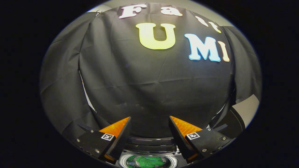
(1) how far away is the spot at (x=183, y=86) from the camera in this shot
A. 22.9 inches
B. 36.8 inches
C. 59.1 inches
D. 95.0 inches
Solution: A
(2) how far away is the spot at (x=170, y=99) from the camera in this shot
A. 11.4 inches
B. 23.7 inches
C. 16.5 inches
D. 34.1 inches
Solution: B
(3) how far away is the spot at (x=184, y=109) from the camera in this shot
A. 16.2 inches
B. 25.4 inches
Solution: B
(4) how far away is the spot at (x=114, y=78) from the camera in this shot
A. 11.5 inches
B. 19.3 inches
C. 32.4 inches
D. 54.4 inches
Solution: B
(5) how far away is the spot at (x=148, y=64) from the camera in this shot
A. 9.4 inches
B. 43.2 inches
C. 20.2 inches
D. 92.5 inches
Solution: C
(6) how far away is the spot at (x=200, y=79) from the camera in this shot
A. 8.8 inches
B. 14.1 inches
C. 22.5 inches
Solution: C
